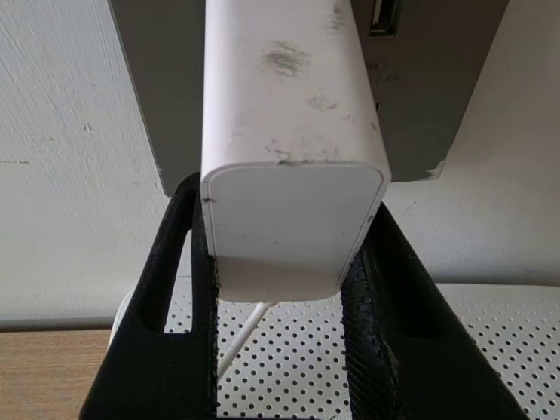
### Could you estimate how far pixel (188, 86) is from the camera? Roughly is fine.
11 cm

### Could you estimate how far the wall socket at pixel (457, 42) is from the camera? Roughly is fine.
11 cm

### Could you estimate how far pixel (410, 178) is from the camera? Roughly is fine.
15 cm

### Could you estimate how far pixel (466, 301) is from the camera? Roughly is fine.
21 cm

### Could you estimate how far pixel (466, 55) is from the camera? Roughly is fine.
12 cm

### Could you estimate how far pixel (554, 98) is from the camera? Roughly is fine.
13 cm

